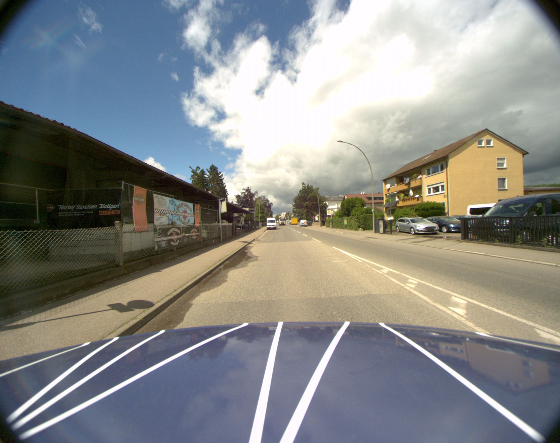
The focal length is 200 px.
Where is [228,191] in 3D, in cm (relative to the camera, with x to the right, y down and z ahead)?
(-1846, -1131, 6953)

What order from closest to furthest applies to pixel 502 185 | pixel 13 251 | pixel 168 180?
pixel 13 251, pixel 168 180, pixel 502 185

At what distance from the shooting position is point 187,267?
7142 mm

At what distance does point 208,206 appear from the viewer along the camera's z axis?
91.9 ft

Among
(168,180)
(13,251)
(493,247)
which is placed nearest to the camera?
(13,251)

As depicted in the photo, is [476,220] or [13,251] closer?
[13,251]

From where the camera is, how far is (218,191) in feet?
233

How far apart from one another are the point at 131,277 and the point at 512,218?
16.9 metres

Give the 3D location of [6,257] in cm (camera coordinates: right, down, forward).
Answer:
(-973, 121, 696)

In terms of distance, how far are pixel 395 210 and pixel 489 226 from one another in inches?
1251

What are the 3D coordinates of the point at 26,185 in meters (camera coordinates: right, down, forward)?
(-10.11, -1.53, 7.82)

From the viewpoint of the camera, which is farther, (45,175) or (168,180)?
(168,180)

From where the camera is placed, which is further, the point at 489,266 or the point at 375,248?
the point at 375,248

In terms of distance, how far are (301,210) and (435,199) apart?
1302 inches

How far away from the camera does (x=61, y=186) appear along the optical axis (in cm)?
912

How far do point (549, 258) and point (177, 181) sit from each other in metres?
17.1

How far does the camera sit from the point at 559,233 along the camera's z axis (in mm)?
7300

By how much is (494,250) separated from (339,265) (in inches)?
306

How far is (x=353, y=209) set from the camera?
91.7 ft

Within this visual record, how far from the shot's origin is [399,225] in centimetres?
1934

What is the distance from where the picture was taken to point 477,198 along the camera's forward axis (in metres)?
25.1

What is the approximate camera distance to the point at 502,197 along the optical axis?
25266mm

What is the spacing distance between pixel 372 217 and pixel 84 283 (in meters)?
26.2
